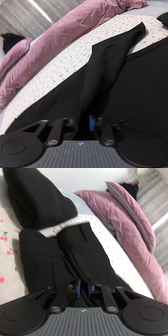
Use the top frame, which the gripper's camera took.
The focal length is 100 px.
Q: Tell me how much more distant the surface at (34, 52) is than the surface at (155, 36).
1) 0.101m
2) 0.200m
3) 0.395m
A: 3
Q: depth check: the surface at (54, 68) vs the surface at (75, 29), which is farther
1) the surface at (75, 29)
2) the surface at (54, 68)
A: 1
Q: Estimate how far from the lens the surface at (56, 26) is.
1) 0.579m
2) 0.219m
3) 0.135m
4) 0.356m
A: 1
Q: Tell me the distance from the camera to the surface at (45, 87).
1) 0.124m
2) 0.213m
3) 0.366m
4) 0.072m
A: 3
